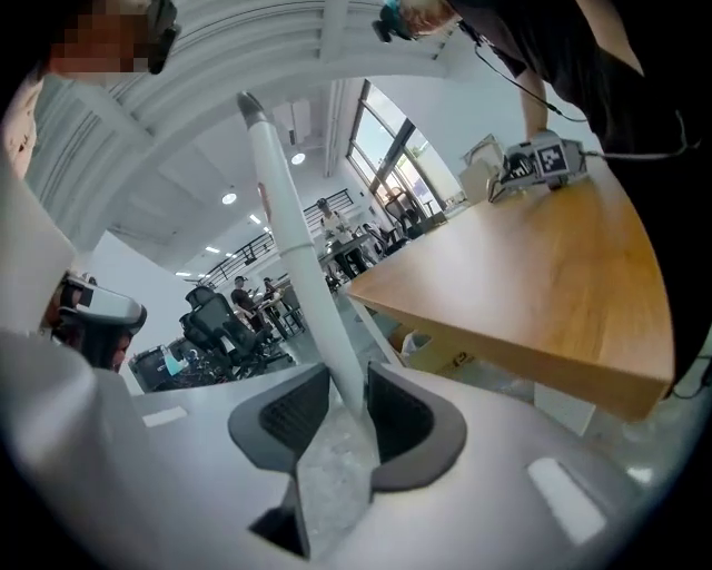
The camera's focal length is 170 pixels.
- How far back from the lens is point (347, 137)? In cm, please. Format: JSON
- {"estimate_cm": 471.1}
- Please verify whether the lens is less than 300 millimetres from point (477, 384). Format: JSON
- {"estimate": false}
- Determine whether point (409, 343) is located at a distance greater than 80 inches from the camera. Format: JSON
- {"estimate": false}
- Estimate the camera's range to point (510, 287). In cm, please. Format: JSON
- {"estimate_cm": 9.8}
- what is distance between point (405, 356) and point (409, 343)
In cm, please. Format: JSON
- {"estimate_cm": 22.3}
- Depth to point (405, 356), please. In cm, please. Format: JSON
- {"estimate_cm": 79.9}
